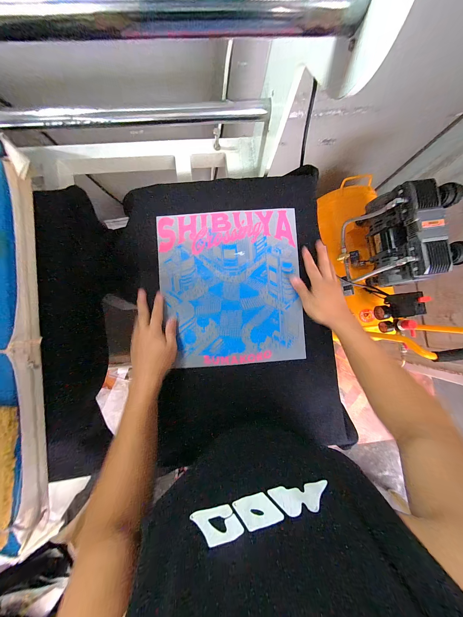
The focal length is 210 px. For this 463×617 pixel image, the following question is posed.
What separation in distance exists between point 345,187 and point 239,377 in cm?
88.7

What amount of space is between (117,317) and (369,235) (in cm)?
84.5

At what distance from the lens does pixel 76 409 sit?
1.456 feet

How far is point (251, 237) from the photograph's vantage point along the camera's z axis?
17.55 inches

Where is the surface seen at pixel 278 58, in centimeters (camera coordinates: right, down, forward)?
(10.9, -57.9, 48.7)

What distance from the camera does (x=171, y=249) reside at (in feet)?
1.452

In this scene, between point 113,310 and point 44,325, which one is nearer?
point 44,325

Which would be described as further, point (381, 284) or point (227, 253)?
point (381, 284)

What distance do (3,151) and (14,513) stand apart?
0.517 metres

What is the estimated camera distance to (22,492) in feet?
0.973

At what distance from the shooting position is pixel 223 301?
432 millimetres

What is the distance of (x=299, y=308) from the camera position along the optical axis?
44.2cm

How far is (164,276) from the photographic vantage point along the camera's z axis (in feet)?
1.435

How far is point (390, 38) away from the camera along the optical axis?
0.523 feet

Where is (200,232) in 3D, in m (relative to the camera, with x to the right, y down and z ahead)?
(-0.065, -0.160, 0.445)

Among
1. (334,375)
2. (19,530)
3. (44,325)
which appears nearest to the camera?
(19,530)

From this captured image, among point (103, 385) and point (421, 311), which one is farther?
point (421, 311)

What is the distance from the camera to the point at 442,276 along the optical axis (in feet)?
2.806

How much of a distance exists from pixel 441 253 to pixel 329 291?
0.435 meters

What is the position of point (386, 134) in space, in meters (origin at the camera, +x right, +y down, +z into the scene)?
(0.618, -0.694, 0.841)

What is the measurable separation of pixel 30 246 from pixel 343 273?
3.043ft

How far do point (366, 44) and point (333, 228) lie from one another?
818 mm

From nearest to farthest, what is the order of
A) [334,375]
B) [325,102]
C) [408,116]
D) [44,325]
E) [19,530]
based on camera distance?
[19,530], [44,325], [334,375], [325,102], [408,116]
